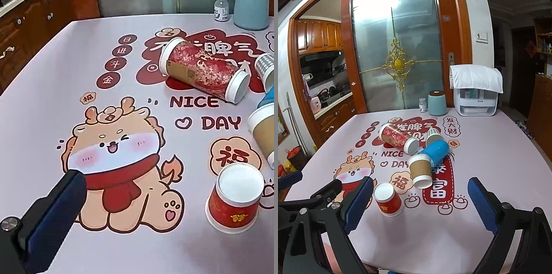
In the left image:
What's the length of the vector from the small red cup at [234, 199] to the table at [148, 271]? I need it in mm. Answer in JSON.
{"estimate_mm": 141}

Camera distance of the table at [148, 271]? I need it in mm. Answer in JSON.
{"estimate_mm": 274}

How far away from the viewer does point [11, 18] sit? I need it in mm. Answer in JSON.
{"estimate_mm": 1417}

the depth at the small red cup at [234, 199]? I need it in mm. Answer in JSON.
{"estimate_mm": 237}

